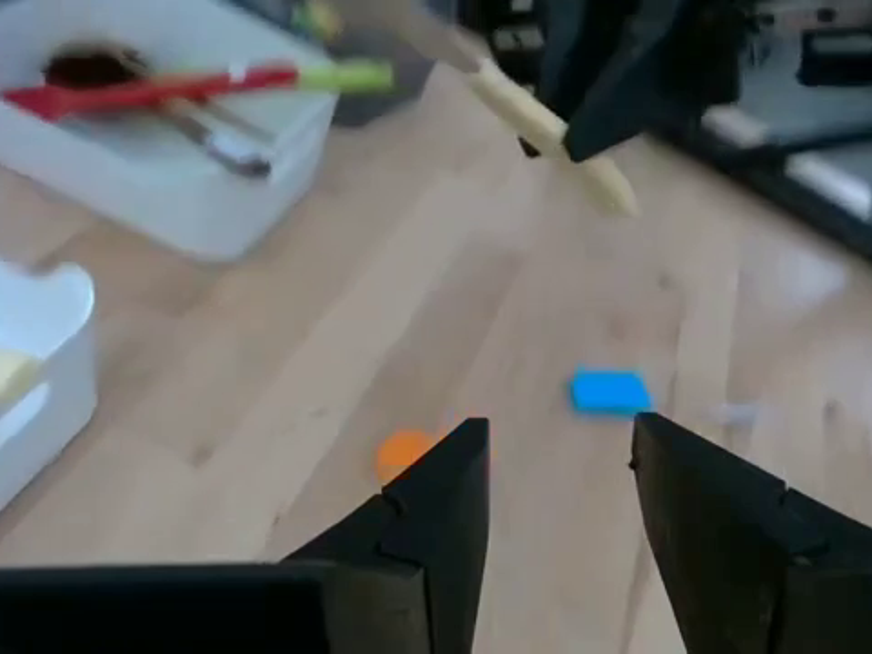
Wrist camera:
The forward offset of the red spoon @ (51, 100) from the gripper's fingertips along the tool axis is 27.0 centimeters.
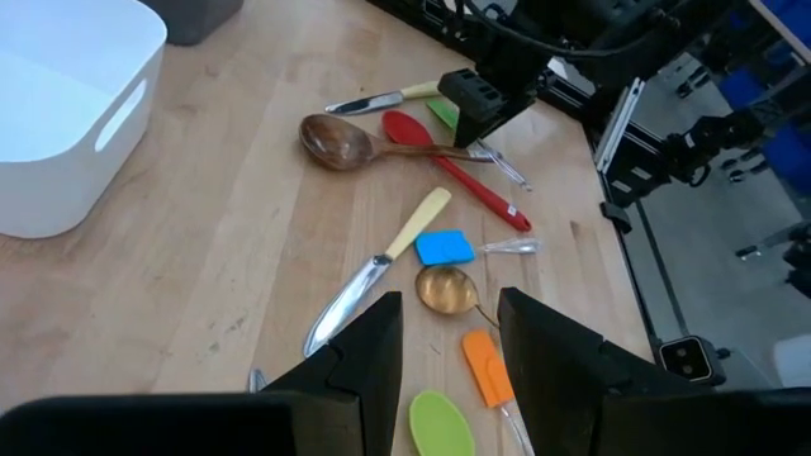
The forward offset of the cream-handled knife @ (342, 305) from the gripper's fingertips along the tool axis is 16.7 centimeters.
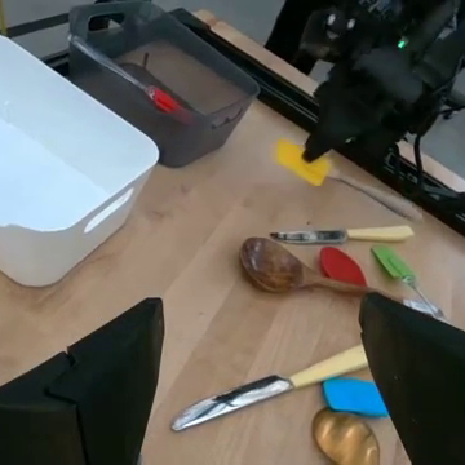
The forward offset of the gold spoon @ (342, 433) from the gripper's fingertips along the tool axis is 16.0 centimeters.
